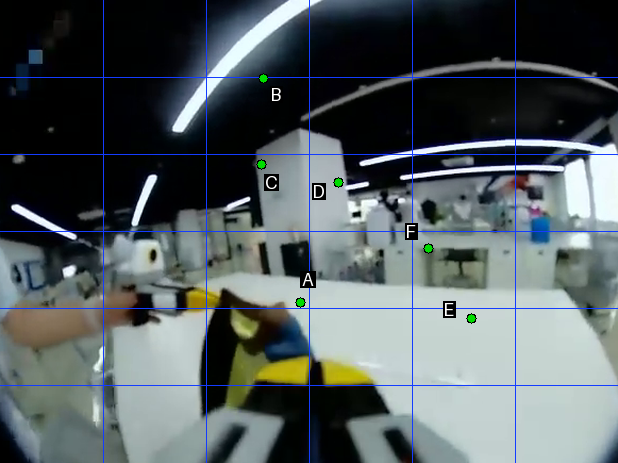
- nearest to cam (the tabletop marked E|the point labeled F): tabletop marked E
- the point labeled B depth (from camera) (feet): 6.7
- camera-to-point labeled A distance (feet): 3.3
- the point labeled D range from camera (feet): 11.6
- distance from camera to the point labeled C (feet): 11.6
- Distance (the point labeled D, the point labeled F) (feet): 5.8
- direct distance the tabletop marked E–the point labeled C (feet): 11.6
